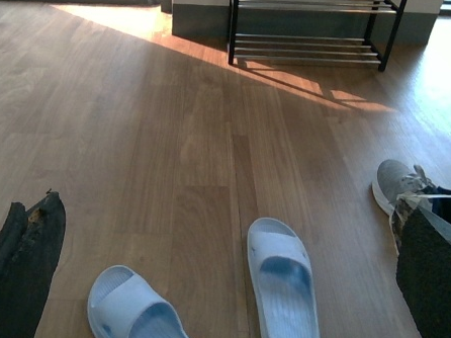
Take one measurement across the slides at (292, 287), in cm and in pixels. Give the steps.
Physical size ≈ 9.2 cm
Endpoints: (255, 294), (314, 283)
Size in pixels = √((314 - 255)² + (294 - 283)²) = 60 px
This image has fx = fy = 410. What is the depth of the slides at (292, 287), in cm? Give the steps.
Depth = focal length × physical size / size in pixels = 410 × 9.2 / 60 = 62.9 cm
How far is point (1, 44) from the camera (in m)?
1.41
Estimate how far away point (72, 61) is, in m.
1.30
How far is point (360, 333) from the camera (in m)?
0.58
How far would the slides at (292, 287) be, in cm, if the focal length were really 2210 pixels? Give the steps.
Depth = focal length × physical size / size in pixels = 2210 × 9.2 / 60 = 338.9 cm
